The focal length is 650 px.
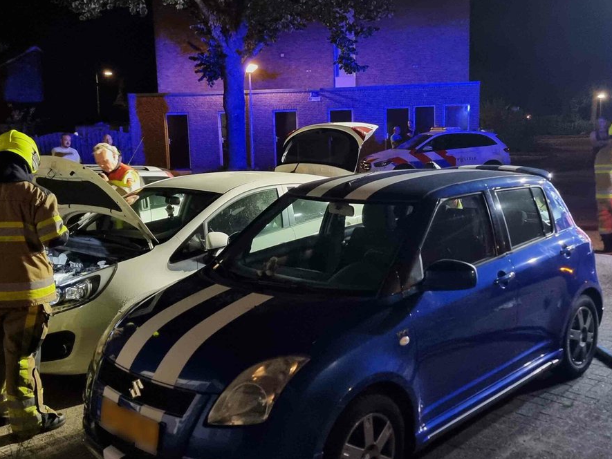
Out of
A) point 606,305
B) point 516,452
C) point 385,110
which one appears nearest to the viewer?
point 516,452

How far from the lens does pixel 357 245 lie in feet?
12.8

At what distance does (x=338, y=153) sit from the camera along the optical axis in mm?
10121

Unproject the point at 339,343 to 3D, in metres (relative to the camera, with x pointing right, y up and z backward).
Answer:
(0.15, -0.50, -2.88)

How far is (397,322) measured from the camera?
3136 mm

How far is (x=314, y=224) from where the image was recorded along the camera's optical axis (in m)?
4.63

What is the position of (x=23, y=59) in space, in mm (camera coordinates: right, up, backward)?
(-15498, 9336, -35547)

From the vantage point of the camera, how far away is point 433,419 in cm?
337

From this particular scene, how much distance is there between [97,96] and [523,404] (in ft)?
117

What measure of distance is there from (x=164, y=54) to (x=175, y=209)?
1947cm

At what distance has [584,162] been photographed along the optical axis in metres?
24.5

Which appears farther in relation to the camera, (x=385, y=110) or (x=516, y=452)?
(x=385, y=110)

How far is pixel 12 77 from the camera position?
3524 cm

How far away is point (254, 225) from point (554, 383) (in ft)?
7.92

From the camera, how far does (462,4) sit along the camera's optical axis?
71.8 ft

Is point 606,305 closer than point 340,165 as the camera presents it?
Yes

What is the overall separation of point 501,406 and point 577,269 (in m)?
1.10

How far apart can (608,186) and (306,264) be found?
6.52 metres

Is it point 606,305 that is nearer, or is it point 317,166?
point 606,305

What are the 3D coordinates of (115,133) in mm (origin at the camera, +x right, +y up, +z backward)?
(-7459, 3792, -25442)

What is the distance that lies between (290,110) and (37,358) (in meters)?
19.7

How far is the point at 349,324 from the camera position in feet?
9.83

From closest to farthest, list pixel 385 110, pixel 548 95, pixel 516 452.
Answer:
pixel 516 452 → pixel 385 110 → pixel 548 95
